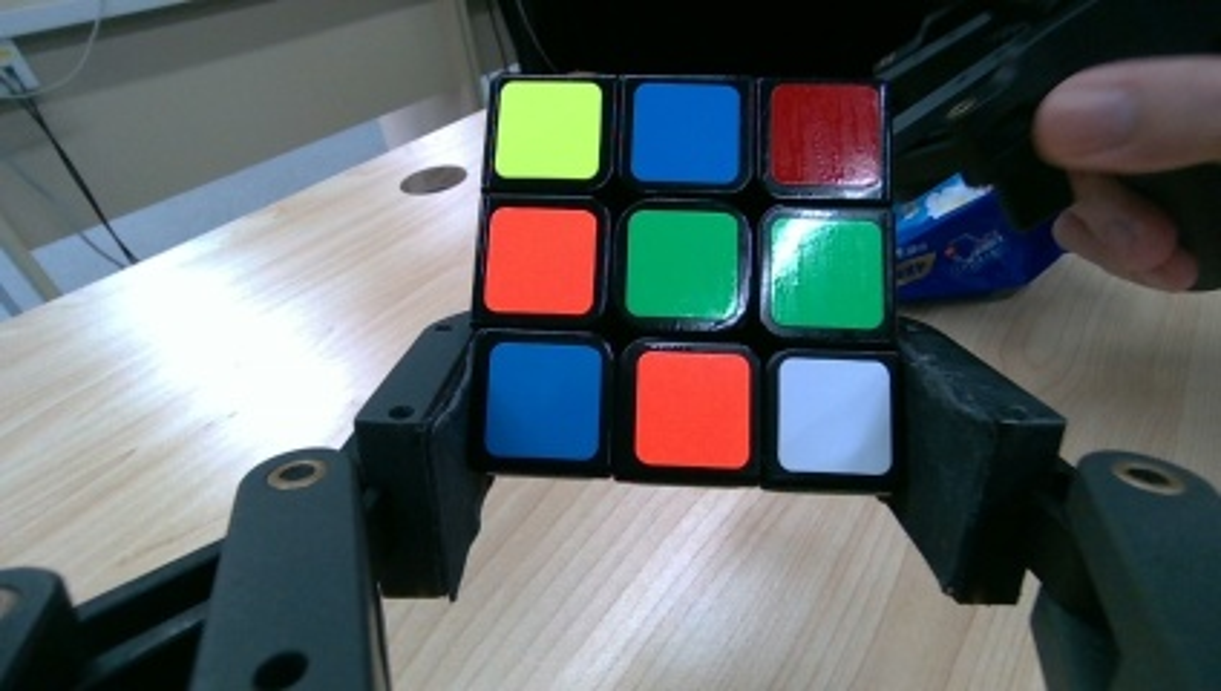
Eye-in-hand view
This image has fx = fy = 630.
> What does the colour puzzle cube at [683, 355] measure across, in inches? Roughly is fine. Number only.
2
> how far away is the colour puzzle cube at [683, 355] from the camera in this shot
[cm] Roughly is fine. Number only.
9
